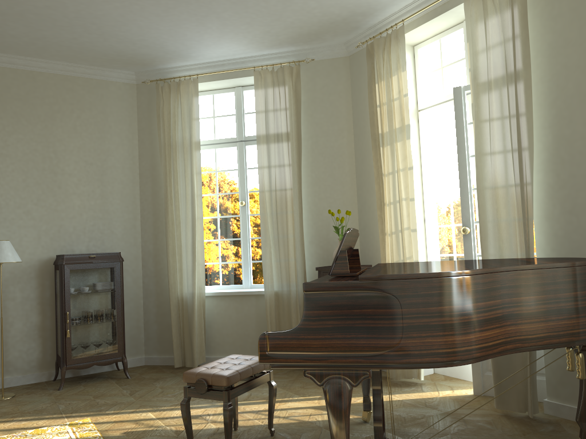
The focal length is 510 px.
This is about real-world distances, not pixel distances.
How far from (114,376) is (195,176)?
243 cm

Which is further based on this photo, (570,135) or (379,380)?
(570,135)

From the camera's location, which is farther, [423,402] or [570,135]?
[423,402]

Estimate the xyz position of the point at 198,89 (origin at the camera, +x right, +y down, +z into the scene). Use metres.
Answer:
(-1.12, -1.54, 6.00)

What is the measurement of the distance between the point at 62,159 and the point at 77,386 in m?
2.54

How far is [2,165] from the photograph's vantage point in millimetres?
5543

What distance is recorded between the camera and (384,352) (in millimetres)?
2429

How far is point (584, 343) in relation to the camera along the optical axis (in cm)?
280

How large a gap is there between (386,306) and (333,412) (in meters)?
0.58

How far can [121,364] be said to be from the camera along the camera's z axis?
6.03 meters

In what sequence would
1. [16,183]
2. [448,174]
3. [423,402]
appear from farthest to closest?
1. [16,183]
2. [448,174]
3. [423,402]

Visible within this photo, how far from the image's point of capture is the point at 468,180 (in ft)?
14.5

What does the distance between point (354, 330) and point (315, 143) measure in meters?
3.65

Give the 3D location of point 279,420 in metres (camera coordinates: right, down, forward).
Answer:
(-0.10, 1.56, 3.95)

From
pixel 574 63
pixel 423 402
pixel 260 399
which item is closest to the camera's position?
pixel 574 63

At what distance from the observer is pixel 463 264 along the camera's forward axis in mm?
3093

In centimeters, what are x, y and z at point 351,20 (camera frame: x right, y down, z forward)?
(59, -201, 513)

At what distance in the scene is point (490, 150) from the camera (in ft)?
13.1

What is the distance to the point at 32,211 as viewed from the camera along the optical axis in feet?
18.6

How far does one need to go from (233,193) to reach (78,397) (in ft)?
9.33

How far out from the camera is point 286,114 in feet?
18.7

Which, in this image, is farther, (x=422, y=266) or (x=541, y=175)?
(x=541, y=175)

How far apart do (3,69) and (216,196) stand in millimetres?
2740
